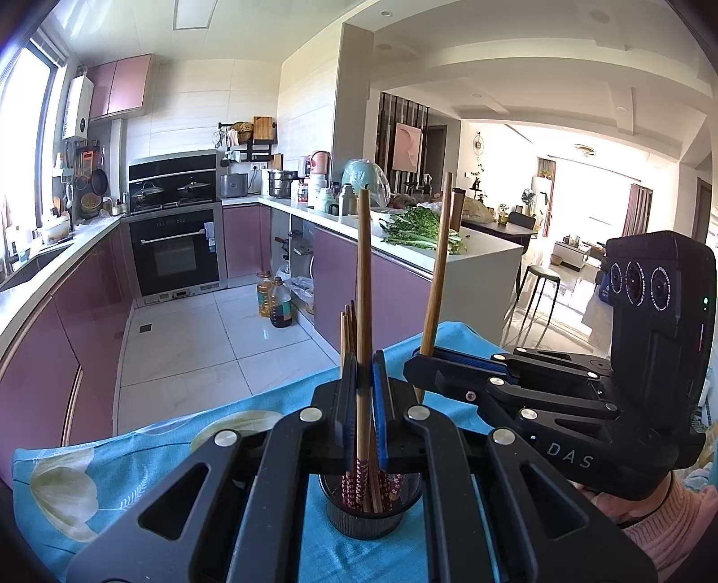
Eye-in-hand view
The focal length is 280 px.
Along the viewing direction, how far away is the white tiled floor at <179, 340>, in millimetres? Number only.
1514
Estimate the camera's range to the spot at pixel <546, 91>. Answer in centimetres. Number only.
202.9
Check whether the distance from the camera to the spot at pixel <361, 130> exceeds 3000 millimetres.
no
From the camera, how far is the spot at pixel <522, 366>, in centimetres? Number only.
13.2
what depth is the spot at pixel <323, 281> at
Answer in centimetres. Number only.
144.5
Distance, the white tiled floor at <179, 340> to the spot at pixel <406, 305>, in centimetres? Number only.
150.2
